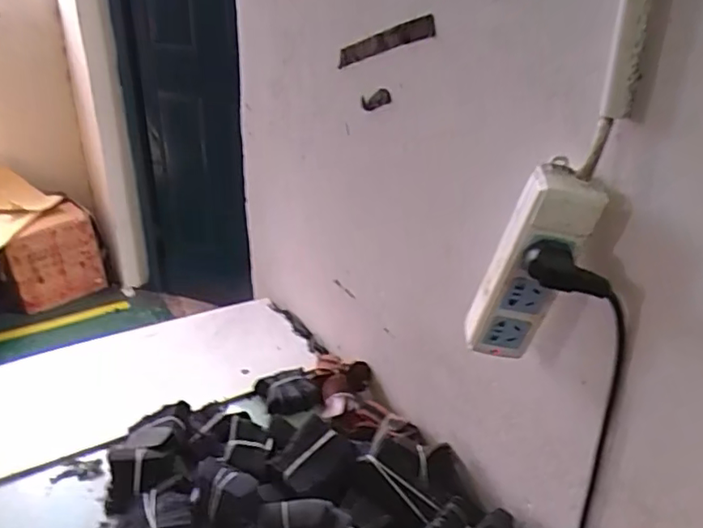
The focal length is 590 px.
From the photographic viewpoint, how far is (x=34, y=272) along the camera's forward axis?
2.435 m

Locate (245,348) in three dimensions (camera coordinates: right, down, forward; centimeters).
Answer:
(-16.2, 12.9, 89.8)

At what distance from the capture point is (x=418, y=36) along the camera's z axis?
0.598 m

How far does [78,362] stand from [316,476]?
43.1 cm

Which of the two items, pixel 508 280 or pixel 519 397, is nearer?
pixel 508 280

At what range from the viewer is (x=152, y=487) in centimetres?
61.3

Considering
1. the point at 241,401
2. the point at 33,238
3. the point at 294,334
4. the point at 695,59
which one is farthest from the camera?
the point at 33,238

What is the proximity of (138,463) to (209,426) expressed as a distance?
9.8 centimetres

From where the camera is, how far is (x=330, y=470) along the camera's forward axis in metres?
0.604

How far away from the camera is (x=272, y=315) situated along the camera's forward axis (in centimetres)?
98.9

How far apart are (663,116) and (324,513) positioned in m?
0.437

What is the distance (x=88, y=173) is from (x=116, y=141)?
0.196 meters

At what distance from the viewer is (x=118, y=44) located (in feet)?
7.554

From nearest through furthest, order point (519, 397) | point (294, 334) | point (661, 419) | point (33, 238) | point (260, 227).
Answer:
1. point (661, 419)
2. point (519, 397)
3. point (294, 334)
4. point (260, 227)
5. point (33, 238)

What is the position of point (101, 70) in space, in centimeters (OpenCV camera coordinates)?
(-103.7, -80.5, 243.9)

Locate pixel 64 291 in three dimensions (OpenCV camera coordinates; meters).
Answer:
(-1.231, 0.120, 2.520)

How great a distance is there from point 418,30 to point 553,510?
0.487 meters

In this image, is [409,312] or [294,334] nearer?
[409,312]

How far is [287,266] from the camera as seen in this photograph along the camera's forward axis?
1082mm

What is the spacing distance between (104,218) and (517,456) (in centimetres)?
241.1

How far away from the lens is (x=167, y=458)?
639mm

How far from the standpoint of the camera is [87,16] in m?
2.325

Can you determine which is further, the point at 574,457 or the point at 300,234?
the point at 300,234
